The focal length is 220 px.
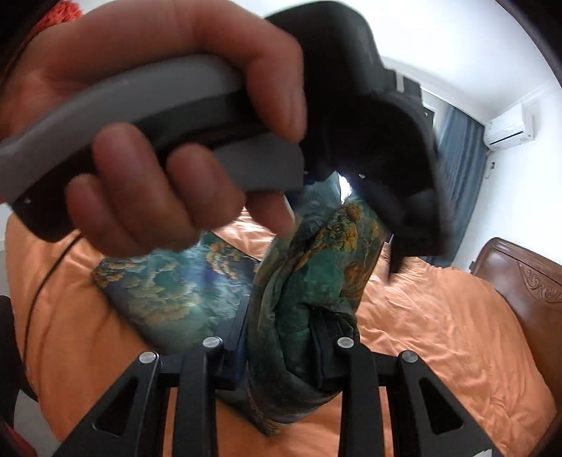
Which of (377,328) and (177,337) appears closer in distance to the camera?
(177,337)

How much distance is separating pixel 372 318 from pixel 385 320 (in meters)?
0.04

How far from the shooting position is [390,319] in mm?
474

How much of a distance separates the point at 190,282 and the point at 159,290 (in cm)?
5.2

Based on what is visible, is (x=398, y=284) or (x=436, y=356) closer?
(x=436, y=356)

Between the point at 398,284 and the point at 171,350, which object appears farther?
the point at 398,284

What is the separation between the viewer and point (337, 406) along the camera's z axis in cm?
21.2

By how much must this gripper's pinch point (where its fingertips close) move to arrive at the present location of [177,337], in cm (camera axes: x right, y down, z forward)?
(-11.8, 7.3, 7.7)

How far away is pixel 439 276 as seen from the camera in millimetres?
1051

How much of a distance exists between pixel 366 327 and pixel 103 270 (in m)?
0.51

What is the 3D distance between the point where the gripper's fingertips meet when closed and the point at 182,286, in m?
0.21

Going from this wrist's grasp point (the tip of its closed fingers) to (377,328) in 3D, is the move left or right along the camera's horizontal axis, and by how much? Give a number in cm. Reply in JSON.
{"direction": "right", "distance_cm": 22.3}

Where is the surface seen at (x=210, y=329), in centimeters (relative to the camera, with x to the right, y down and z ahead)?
(-8.4, 10.7, 23.5)

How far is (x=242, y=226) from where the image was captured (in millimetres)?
705

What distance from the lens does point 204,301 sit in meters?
0.27

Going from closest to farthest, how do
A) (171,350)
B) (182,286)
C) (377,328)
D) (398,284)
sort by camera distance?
(171,350)
(182,286)
(377,328)
(398,284)

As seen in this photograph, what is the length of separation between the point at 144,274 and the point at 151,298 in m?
0.05

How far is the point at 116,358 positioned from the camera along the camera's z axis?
0.528ft

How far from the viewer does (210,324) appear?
9.54 inches

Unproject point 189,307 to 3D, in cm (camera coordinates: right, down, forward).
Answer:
(-11.7, 8.7, 25.1)

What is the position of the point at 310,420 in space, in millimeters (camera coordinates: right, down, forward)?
(37, 214, 187)

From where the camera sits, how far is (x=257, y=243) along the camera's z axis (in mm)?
635

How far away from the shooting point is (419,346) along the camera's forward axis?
0.39m

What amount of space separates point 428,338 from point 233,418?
537 mm

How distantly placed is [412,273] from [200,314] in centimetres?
106.3

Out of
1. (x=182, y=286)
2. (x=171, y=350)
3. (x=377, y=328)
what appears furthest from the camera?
(x=377, y=328)
